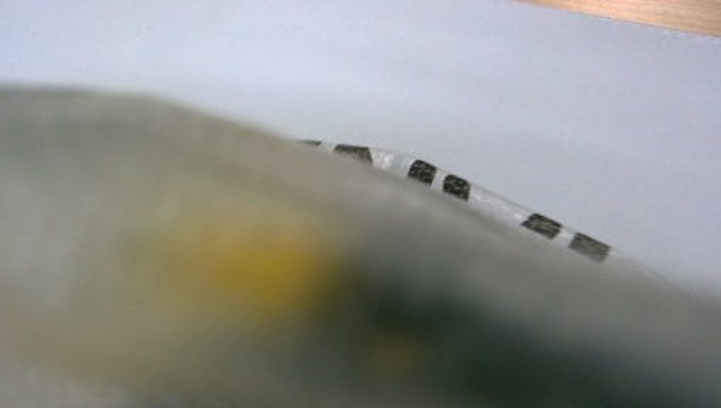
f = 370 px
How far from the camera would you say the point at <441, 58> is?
Roughly 13.9 cm
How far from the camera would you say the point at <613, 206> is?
Roughly 10.8 cm
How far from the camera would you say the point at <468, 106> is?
Roughly 12.9 cm
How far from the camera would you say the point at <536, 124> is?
Roughly 12.1 cm
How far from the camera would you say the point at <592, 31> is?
Roughly 13.2 cm
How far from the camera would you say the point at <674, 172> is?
Roughly 10.7 cm
